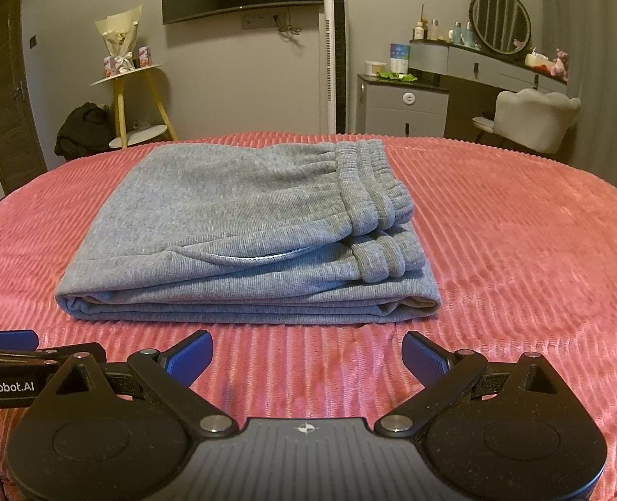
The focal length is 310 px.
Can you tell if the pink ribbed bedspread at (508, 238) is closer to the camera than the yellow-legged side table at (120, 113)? yes
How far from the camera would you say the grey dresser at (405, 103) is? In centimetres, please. 132.1 cm, roughly.
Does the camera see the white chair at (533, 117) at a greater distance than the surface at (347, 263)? yes
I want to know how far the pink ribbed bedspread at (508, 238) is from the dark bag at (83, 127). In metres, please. Best guess: 2.202 m.
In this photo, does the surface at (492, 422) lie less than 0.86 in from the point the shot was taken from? no
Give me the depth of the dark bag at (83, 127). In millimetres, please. Maybe 1470 mm.
